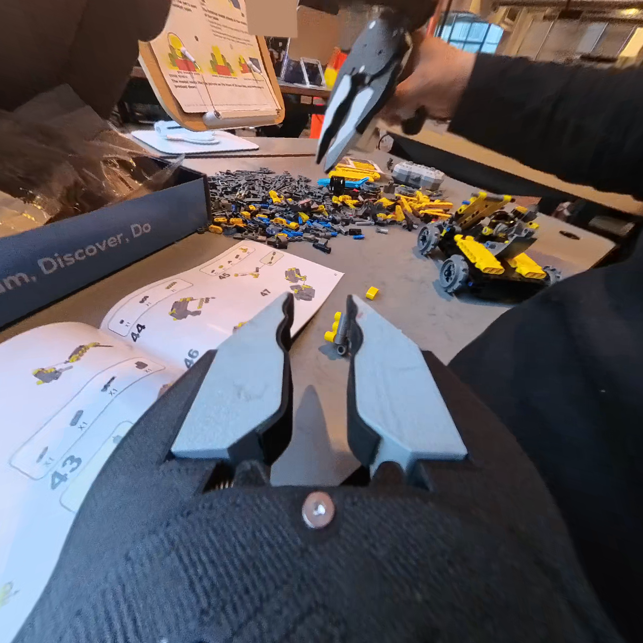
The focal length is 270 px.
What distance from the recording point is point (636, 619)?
3.67 inches

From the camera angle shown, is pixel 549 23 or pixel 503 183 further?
pixel 549 23

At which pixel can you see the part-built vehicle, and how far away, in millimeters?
(483, 250), 299 millimeters

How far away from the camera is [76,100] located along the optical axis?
0.28m

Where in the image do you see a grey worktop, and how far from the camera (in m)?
(389, 264), 0.327 m

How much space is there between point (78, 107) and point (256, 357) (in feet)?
1.24

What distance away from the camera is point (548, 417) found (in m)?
0.14

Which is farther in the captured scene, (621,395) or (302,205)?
(302,205)

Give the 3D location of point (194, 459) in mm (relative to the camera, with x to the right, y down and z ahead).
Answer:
(-29, 32, 62)

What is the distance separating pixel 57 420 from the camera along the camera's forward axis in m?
0.12

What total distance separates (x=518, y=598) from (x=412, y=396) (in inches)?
1.66

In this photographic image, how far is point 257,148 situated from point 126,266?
510 mm

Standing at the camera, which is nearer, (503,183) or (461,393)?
(461,393)

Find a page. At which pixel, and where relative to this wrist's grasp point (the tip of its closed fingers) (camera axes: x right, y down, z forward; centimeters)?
(215,69), offset (-18.4, -42.4, 31.8)

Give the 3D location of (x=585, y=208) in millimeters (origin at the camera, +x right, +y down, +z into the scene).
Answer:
(553, -238, 565)

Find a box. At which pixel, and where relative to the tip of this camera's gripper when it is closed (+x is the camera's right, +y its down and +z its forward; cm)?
(104,236), offset (-17.7, -5.4, 6.8)

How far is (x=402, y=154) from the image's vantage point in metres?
0.84

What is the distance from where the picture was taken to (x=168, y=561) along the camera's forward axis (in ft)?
0.14

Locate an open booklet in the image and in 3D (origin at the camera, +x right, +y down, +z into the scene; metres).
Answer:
(195, 313), at (-0.095, -0.006, 0.203)

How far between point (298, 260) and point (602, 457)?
0.885ft

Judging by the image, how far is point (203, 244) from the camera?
29.9 cm

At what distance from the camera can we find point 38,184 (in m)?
0.21
